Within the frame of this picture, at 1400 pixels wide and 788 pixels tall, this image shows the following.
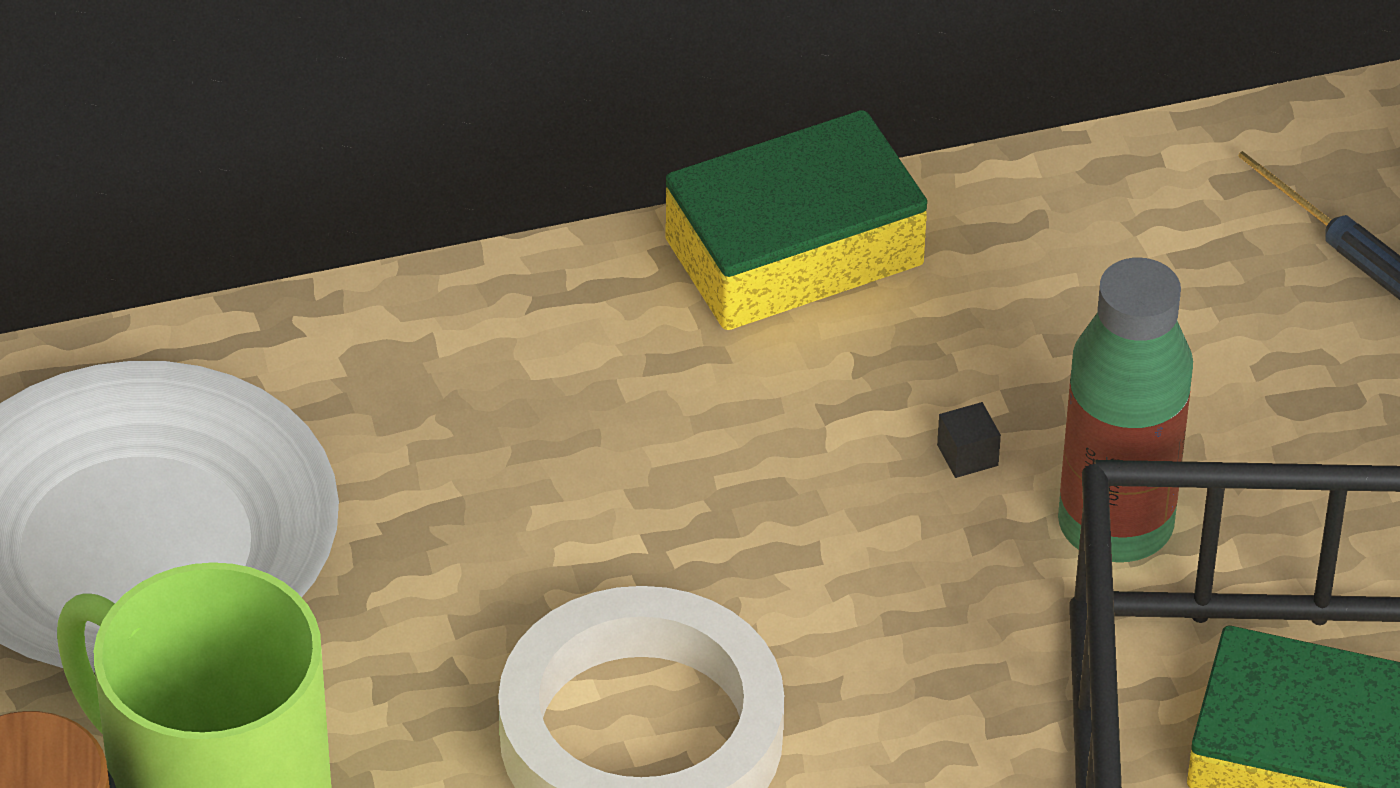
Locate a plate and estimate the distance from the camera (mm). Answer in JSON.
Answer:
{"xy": [149, 489], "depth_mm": 2030}

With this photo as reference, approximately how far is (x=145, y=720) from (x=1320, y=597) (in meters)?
0.461

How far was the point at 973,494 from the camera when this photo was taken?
2037 mm

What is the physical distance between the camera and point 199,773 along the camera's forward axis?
1.823 m

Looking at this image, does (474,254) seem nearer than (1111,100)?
Yes

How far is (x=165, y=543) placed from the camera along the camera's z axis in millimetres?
2012

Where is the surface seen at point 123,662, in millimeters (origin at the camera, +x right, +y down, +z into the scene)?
(-206, 96, 1867)

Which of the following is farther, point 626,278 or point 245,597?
point 626,278

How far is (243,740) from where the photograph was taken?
1814mm

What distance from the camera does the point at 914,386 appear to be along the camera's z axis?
6.807 ft

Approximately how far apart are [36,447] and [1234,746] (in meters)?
0.481

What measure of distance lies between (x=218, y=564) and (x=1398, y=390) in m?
0.501

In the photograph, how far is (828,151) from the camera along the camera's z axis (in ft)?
6.916

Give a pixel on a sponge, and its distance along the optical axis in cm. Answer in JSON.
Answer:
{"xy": [795, 219], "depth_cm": 208.3}

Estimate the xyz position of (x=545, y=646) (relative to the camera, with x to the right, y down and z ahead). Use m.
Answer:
(-0.058, 0.094, 1.954)

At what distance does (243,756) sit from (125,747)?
4.4 cm

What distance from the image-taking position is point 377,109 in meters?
2.252

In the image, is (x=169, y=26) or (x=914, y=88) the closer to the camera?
(x=169, y=26)

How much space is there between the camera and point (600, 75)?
2275mm
